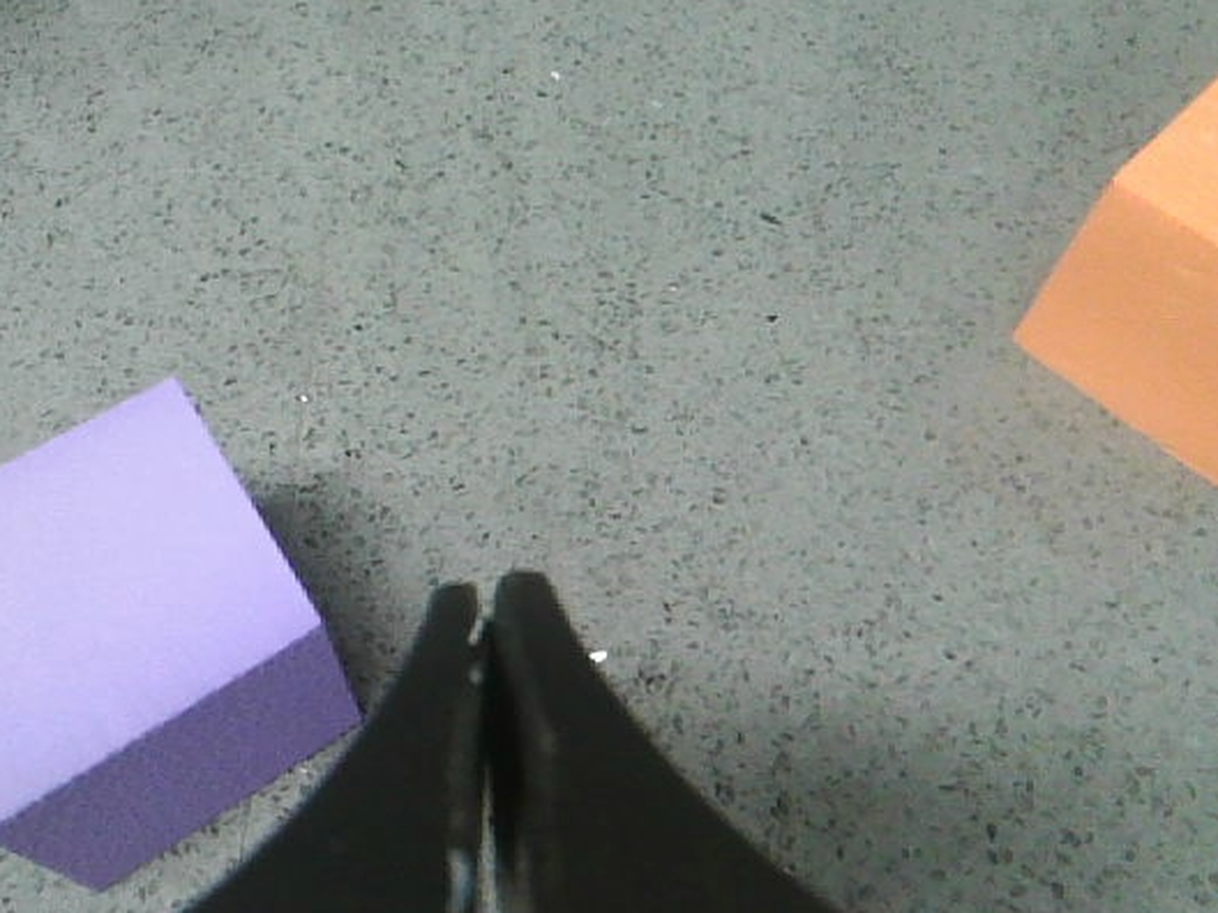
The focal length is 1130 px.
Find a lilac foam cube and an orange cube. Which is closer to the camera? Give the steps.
Lilac foam cube: pixel (123, 660), depth ≈ 19.0 cm
Orange cube: pixel (1129, 314), depth ≈ 25.9 cm
Compare the depths: 19.0 < 25.9
Closer: lilac foam cube
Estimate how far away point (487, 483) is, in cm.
27.2
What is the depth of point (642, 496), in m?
0.270
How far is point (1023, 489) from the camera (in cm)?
26.9
